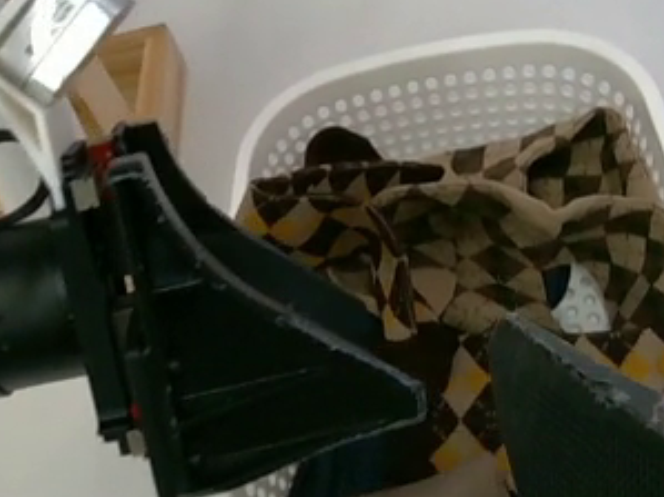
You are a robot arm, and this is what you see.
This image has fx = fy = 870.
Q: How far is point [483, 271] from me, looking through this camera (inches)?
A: 19.5
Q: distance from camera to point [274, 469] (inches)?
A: 10.3
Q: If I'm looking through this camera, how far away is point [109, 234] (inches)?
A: 9.7
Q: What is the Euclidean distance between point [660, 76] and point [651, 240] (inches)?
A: 7.3
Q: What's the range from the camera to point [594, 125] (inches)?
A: 20.4
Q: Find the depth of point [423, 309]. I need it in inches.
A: 17.4
